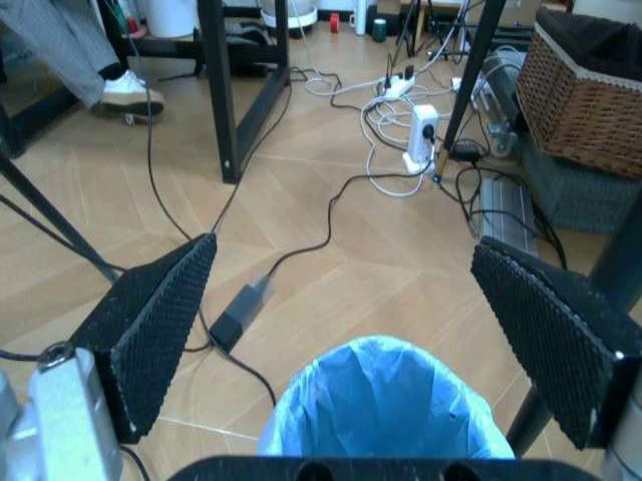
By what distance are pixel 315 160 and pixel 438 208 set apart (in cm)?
45.5

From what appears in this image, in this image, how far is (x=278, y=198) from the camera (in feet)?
3.460

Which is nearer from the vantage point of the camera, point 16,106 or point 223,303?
point 223,303

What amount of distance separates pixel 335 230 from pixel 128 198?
0.683 m

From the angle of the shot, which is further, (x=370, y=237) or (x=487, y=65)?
(x=487, y=65)

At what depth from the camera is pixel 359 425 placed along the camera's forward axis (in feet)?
1.591

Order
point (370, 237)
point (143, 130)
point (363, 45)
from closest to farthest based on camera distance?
point (370, 237), point (143, 130), point (363, 45)

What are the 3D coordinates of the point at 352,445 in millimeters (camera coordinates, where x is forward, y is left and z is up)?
(502, -50, -232)

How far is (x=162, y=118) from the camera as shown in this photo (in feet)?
4.685

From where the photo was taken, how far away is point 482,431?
340mm

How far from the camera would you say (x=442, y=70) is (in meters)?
1.813

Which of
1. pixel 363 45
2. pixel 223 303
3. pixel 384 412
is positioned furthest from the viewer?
pixel 363 45

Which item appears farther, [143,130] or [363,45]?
[363,45]

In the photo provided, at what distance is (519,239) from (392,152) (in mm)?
520

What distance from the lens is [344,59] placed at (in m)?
1.922

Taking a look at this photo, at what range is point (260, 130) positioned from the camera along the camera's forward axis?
134.1cm

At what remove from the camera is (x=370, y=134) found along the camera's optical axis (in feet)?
4.377

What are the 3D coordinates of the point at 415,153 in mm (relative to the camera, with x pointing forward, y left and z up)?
(1132, -333, 239)

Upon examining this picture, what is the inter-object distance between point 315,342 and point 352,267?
8.23 inches

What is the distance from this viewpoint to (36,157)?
1.212 metres

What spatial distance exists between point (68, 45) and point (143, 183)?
0.531m

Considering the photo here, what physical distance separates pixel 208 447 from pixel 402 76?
151.6cm

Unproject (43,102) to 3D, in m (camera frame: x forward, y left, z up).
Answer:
(1.321, 1.139, 0.441)
